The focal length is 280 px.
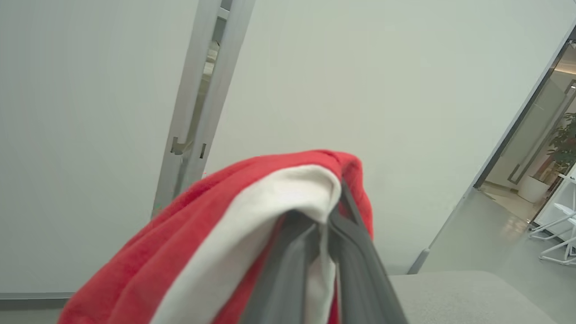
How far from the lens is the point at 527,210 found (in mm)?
3532

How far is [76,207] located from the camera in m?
0.592

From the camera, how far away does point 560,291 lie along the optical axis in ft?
6.108

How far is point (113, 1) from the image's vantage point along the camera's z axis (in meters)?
0.453

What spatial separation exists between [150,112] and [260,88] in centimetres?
22.1

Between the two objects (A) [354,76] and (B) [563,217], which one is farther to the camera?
(B) [563,217]

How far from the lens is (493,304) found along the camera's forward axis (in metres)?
0.671

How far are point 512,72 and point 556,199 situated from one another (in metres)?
3.093

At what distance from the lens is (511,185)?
162.35 inches

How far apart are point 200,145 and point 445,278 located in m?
0.719

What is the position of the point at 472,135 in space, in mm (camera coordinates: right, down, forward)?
(645, -94, 901)

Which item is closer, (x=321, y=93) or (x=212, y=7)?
(x=212, y=7)

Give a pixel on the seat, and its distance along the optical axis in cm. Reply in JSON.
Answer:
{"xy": [486, 316], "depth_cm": 61.0}

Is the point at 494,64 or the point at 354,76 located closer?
the point at 354,76

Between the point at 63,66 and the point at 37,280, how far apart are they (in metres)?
0.492

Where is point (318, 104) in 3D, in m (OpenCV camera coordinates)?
(0.073, -0.140, 0.654)

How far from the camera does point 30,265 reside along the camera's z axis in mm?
617

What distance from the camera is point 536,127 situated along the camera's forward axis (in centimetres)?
367.2
